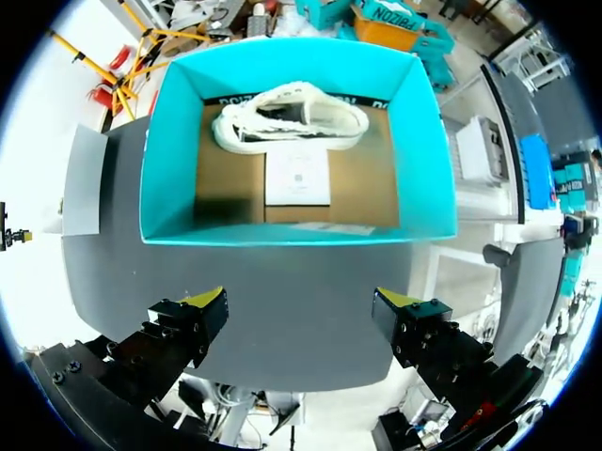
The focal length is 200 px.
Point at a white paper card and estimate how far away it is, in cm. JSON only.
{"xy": [297, 177], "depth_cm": 34.9}
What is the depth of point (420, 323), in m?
0.064
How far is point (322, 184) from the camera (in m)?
0.349
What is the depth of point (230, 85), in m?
0.284
